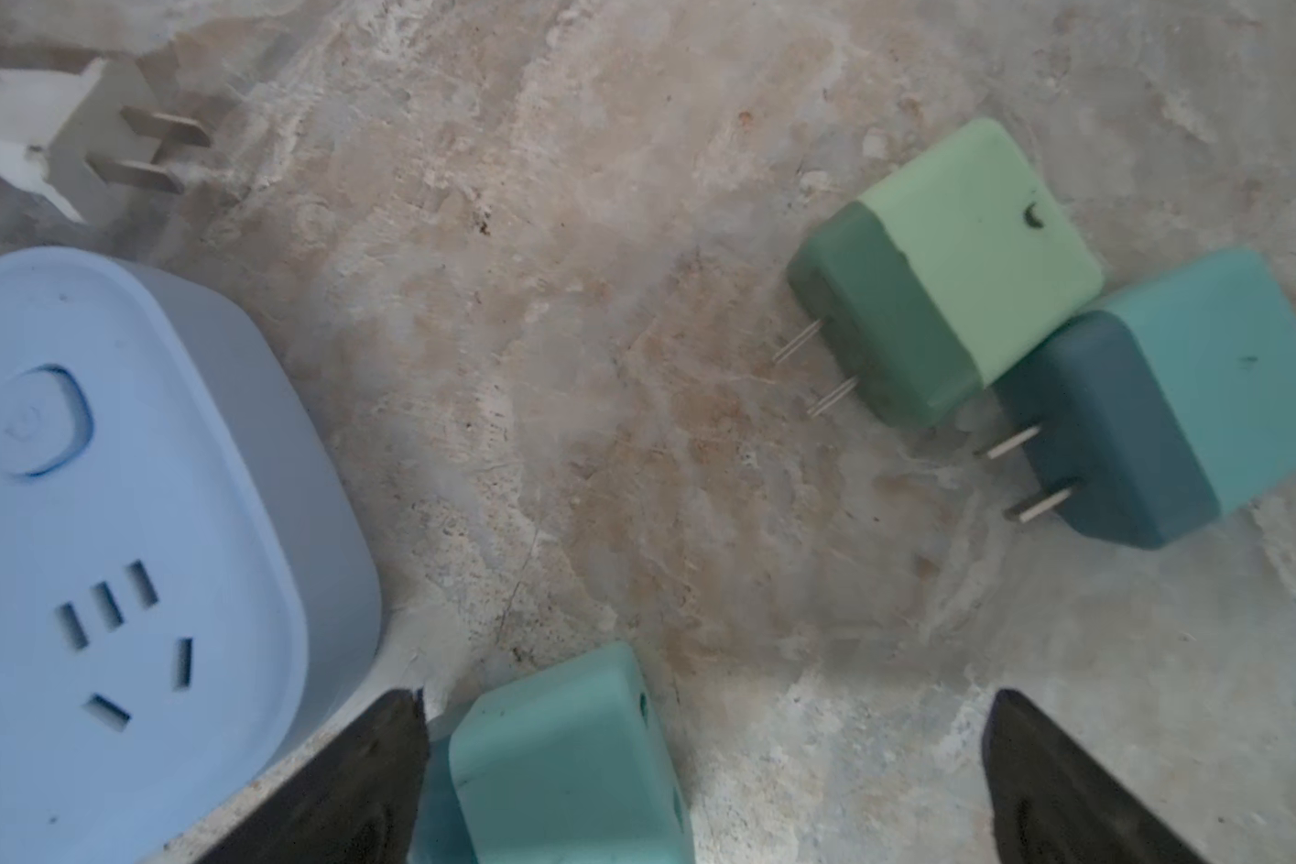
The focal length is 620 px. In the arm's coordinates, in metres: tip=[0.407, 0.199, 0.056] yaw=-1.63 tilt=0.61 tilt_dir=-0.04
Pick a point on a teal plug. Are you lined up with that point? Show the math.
Teal plug: at (565, 773)
Where the gripper would land if lowered vertically: (683, 652)
Error right in the image ≈ -0.019 m
Error up in the image ≈ -0.012 m
Image right, in the arm's axes = (cos(yaw), sin(yaw)) = (cos(-1.63), sin(-1.63)) = (-0.059, -0.998)
Image up, in the arm's axes = (-sin(yaw), cos(yaw)) = (0.998, -0.059)
Move = error right × image right + error up × image up = -0.019 × (-0.059, -0.998) + (-0.012) × (0.998, -0.059) = (-0.011, 0.020) m
New position = tip + move = (0.407, 0.199) + (-0.011, 0.020) = (0.396, 0.219) m
Length of the move = √((-0.011)² + 0.020²) = 0.023 m
Lined up (within 0.02 m)? 0.023 ≥ 0.02, so no
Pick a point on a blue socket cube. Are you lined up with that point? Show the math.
Blue socket cube: at (59, 544)
Where the gripper would land if lowered vertically: (683, 652)
Error right in the image ≈ -0.104 m
Error up in the image ≈ 0.026 m
Image right, in the arm's axes = (cos(yaw), sin(yaw)) = (cos(-1.63), sin(-1.63)) = (-0.059, -0.998)
Image up, in the arm's axes = (-sin(yaw), cos(yaw)) = (0.998, -0.059)
Move = error right × image right + error up × image up = -0.104 × (-0.059, -0.998) + 0.026 × (0.998, -0.059) = (0.032, 0.102) m
New position = tip + move = (0.407, 0.199) + (0.032, 0.102) = (0.439, 0.301) m
Length of the move = √(0.032² + 0.102²) = 0.107 m
Lined up (within 0.02 m)? 0.107 ≥ 0.02, so no
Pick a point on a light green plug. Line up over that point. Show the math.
Light green plug: at (963, 260)
Where the gripper would land if lowered vertically: (683, 652)
Error right in the image ≈ 0.053 m
Error up in the image ≈ 0.071 m
Image right, in the arm's axes = (cos(yaw), sin(yaw)) = (cos(-1.63), sin(-1.63)) = (-0.059, -0.998)
Image up, in the arm's axes = (-sin(yaw), cos(yaw)) = (0.998, -0.059)
Move = error right × image right + error up × image up = 0.053 × (-0.059, -0.998) + 0.071 × (0.998, -0.059) = (0.068, -0.057) m
New position = tip + move = (0.407, 0.199) + (0.068, -0.057) = (0.475, 0.142) m
Length of the move = √(0.068² + (-0.057)²) = 0.089 m
Lined up to begin with (within 0.02 m)? 0.089 ≥ 0.02, so no
